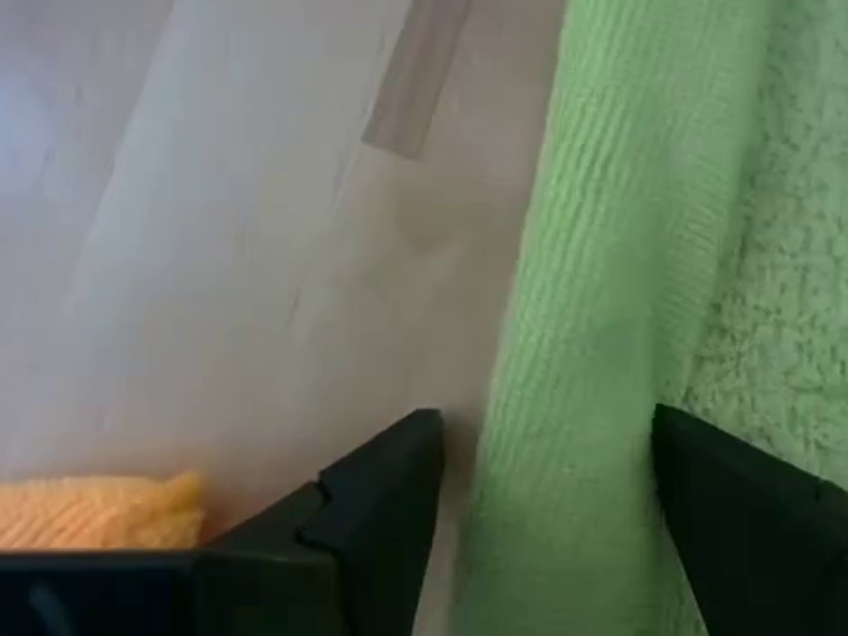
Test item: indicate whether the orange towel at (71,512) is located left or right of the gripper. left
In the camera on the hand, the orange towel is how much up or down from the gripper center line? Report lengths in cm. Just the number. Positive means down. 0.3
